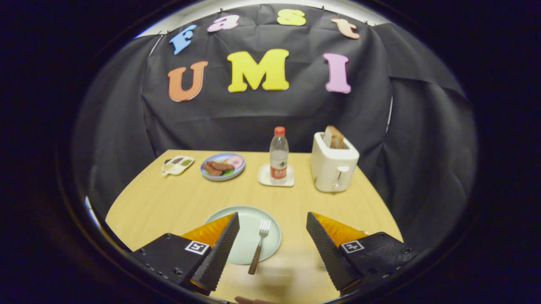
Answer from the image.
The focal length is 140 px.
Compare the depth of the plate @ (249, 219) and the coaster @ (265, 177). Which is farther? coaster
How far is the table @ (168, 202) from where the picture was taken, in mm? 351
Is it more than 1300 millimetres from the camera to the point at (310, 111)? no
Is it more than 500 millimetres from the camera to the point at (225, 128)? yes
